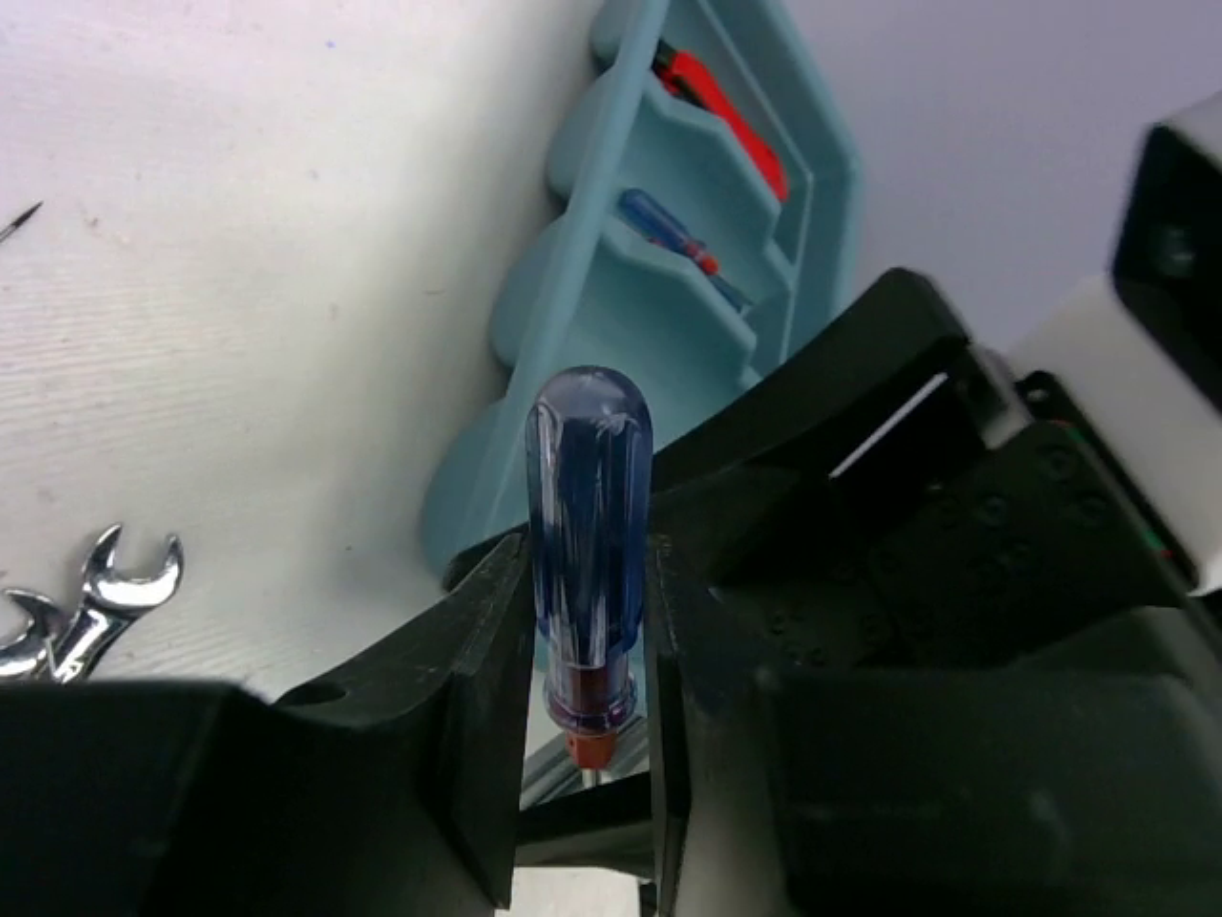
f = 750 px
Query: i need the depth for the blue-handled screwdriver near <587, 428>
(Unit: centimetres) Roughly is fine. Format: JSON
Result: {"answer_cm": 11}
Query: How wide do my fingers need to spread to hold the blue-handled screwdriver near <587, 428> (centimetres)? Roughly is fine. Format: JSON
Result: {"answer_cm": 2}
